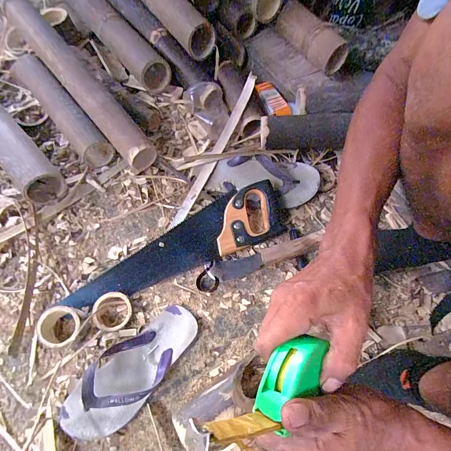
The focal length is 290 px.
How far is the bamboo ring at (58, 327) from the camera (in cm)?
49.8
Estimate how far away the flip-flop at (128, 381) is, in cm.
47.1
